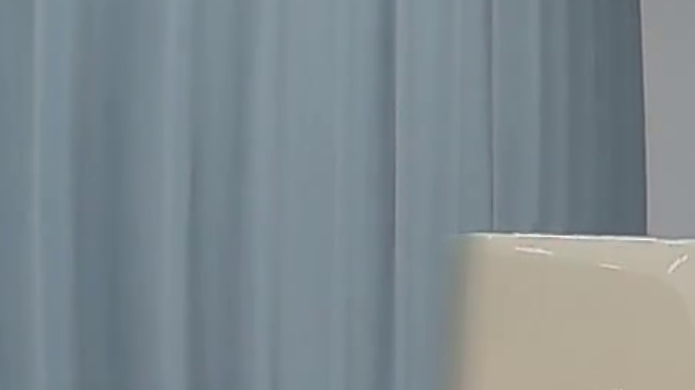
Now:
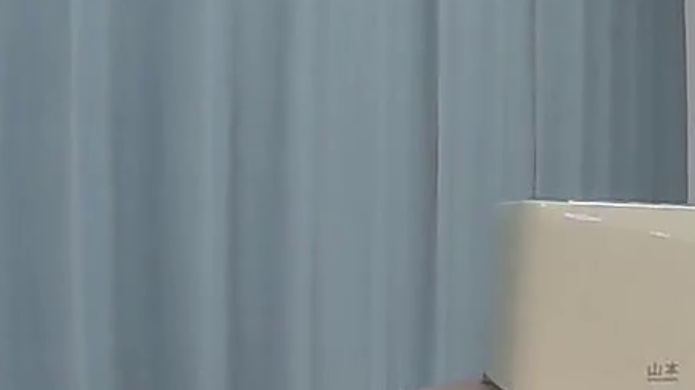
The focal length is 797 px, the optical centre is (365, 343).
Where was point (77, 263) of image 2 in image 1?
[34, 297]
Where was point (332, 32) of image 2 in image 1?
[291, 70]
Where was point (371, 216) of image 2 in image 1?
[328, 252]
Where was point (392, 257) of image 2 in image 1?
[350, 293]
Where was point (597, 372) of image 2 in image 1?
out of view
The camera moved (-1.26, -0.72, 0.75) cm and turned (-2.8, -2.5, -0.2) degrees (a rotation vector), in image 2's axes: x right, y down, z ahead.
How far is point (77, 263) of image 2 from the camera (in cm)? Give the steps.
Match in image 1: (34, 297)
Lens distortion: too large to triangulate
Depth ≈ 92.0 cm
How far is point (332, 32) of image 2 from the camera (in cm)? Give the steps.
Match in image 1: (291, 70)
Lens distortion: too large to triangulate
Depth ≈ 123.6 cm
